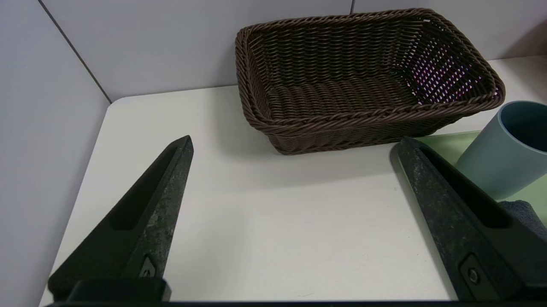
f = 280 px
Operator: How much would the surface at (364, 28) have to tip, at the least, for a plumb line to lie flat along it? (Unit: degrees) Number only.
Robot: 4
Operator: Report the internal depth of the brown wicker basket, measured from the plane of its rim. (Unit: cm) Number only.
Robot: 9
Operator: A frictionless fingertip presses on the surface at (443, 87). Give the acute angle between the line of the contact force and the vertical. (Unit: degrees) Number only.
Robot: 75
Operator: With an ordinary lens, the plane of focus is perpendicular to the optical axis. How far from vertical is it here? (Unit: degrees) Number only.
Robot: 54
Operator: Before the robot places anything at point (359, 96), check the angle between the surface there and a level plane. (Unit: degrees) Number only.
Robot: 1
